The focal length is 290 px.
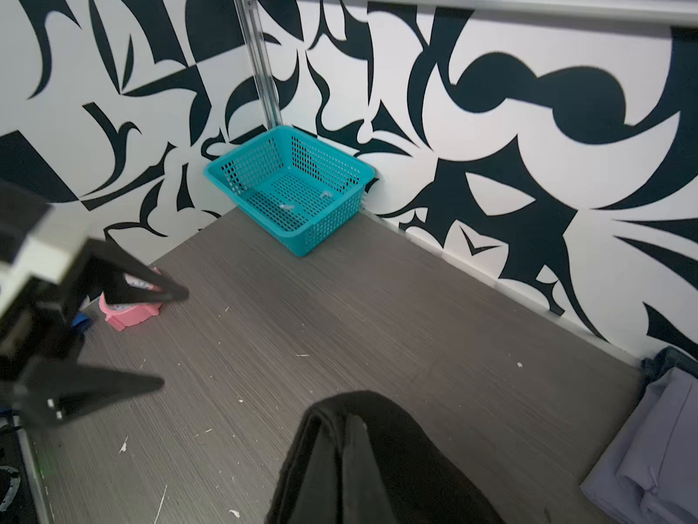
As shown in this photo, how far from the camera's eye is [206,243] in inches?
27.56

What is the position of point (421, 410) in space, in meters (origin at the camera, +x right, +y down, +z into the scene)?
(0.108, 0.211, 0.442)

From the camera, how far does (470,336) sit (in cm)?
51.1

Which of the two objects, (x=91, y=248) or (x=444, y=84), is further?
(x=444, y=84)

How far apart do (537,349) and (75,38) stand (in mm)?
906

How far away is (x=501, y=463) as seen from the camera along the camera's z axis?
39.6cm

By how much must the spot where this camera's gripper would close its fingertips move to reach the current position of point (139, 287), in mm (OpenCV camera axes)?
(-204, -27, 191)

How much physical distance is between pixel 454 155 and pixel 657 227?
0.286 meters

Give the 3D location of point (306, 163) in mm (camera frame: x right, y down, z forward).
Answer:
(-120, -253, 811)

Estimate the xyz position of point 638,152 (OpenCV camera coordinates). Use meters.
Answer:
(0.347, -0.123, 0.358)

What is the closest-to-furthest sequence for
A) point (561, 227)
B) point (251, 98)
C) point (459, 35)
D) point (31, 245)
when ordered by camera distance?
point (31, 245), point (459, 35), point (561, 227), point (251, 98)

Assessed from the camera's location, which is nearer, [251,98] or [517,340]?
[517,340]

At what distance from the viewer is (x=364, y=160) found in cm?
67.9

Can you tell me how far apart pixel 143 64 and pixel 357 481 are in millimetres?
753

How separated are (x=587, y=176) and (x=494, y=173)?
12.5 centimetres

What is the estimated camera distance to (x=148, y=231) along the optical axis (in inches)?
27.76

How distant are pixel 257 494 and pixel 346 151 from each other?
2.090 ft

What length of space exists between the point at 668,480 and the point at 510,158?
0.413 metres

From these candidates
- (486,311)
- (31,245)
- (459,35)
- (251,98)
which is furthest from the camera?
(251,98)

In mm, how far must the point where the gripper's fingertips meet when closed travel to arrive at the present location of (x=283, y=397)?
417

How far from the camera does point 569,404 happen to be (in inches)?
17.10

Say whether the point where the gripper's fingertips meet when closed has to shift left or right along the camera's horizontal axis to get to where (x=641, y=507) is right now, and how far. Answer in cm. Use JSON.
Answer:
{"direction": "right", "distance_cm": 32.5}

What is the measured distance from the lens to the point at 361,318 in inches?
21.50

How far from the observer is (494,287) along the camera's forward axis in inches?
23.22

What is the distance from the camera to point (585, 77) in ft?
1.156

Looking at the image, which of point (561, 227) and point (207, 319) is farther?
point (207, 319)

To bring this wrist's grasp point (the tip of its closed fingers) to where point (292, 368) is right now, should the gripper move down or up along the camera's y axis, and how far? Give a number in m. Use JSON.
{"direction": "down", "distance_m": 0.119}
